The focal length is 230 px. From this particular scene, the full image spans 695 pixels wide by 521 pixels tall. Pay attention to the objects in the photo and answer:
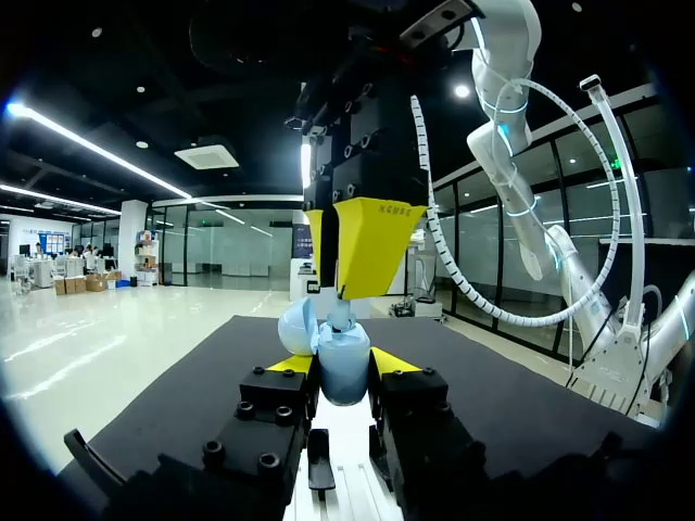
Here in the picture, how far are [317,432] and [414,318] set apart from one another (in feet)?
2.286

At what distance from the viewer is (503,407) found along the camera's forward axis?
22.2 centimetres

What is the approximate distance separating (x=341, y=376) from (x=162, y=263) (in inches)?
230.56

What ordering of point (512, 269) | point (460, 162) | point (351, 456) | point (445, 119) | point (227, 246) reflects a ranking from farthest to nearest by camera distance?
point (227, 246), point (460, 162), point (512, 269), point (445, 119), point (351, 456)

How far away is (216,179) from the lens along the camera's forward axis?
3.688m

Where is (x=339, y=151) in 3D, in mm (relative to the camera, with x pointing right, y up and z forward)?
(-6, 54, 99)

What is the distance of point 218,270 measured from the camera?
4316 millimetres

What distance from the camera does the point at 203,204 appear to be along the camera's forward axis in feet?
14.045

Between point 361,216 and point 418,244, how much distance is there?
11.286 feet

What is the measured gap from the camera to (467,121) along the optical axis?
6.829 feet

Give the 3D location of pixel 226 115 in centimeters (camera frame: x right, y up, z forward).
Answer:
(-150.3, 179.8, 202.5)

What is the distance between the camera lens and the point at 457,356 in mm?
435

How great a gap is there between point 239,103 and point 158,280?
420.8cm

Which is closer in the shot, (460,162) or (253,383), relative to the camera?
(253,383)

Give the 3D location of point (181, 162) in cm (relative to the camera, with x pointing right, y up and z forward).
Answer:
(-286.0, 173.0, 279.8)

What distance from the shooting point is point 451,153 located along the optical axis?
284.2 centimetres

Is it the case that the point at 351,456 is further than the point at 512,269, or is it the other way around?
the point at 512,269

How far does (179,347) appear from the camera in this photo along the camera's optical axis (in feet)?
5.063

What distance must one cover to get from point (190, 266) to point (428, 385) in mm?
5456

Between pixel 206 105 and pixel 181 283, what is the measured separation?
158.84 inches

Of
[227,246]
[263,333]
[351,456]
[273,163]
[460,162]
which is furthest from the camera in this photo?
[227,246]

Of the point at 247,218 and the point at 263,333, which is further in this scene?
the point at 247,218

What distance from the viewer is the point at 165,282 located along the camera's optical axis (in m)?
4.009
